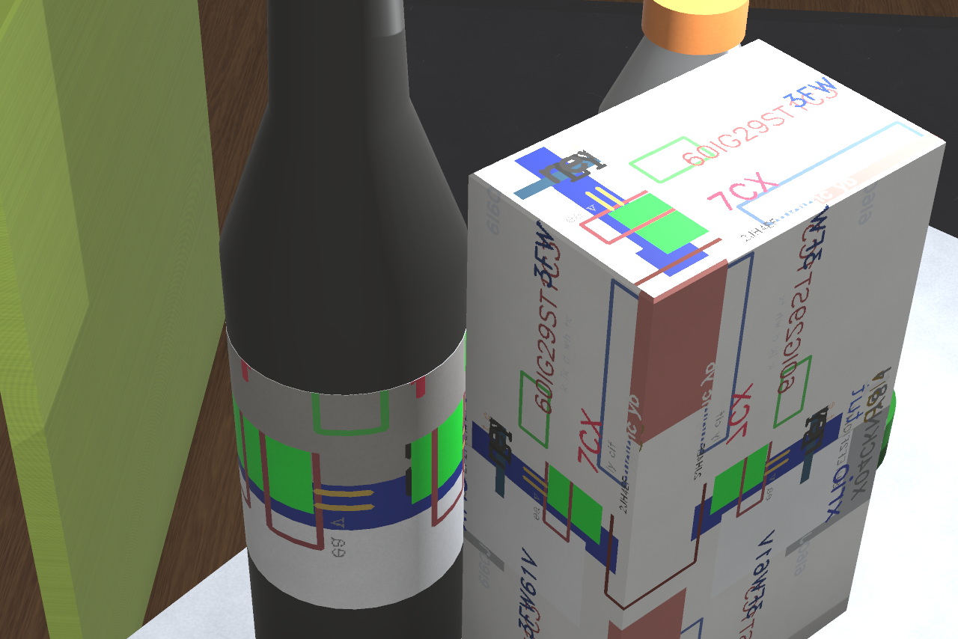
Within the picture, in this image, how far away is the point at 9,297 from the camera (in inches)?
69.79

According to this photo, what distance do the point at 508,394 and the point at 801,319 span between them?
0.072 meters

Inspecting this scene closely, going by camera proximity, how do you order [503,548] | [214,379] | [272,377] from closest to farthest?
1. [272,377]
2. [503,548]
3. [214,379]

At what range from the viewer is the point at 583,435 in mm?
422

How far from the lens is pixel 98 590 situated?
2151 millimetres

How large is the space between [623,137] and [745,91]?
3.7 cm

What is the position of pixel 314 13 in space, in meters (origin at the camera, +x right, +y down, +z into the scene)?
(-0.034, -0.064, 0.384)

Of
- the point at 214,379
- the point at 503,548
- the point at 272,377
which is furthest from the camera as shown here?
the point at 214,379

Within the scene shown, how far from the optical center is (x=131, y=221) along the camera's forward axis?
87.39 inches

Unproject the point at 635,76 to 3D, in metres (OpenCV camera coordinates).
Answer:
(0.046, -0.071, 0.532)

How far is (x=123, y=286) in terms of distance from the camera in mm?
2195

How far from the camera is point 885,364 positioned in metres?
0.467

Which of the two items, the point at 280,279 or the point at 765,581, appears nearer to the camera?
the point at 280,279

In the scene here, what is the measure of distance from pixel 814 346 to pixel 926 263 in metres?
0.243

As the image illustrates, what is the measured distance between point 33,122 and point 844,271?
4.810 ft

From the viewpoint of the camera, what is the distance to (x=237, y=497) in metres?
2.591

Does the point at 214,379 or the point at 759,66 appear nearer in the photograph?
the point at 759,66

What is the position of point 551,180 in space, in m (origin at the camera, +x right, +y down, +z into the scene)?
(0.016, -0.031, 0.413)

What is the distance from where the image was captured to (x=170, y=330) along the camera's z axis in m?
2.480

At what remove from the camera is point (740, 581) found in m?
0.475

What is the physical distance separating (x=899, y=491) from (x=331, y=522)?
20.3 cm

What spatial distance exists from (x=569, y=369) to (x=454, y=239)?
42 mm
